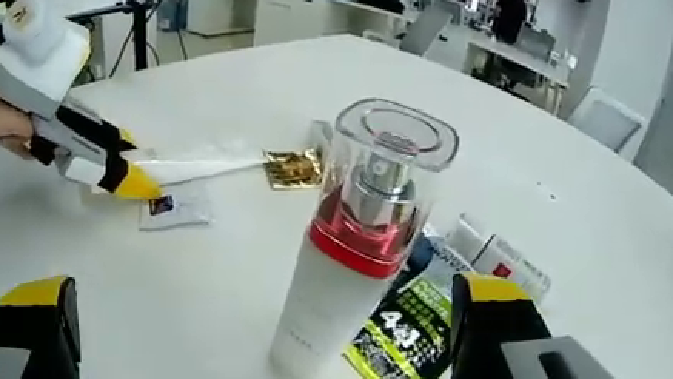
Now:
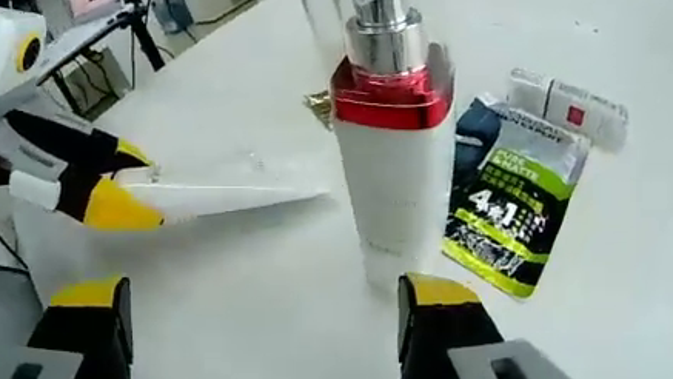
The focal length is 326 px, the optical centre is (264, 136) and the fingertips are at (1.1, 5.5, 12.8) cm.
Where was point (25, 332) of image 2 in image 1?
out of view
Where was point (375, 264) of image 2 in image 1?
[285, 347]
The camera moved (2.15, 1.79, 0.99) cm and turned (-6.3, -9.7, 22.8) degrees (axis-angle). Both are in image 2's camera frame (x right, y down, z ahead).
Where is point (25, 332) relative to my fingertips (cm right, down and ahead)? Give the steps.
Same point in image 1: out of view, so can't triangulate
Depth ≈ 19.2 cm
Right of the camera ≈ -21.4 cm
Down from the camera ≈ 17.5 cm
From the fingertips = (right, down, depth) - fingertips = (-21.4, 17.5, 19.2) - (1.1, 5.5, 12.8) = (-22.5, 12.0, 6.4) cm
Between the fingers? no
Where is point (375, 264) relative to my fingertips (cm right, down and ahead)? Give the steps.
Same point in image 1: (285, 347)
Lens distortion: too large to triangulate
Depth ≈ 14.6 cm
Right of the camera ≈ 5.5 cm
Down from the camera ≈ 6.3 cm
From the fingertips = (right, down, depth) - fingertips = (5.5, 6.3, 14.6) - (1.1, 5.5, 12.8) = (4.4, 0.8, 1.8) cm
Between the fingers? no
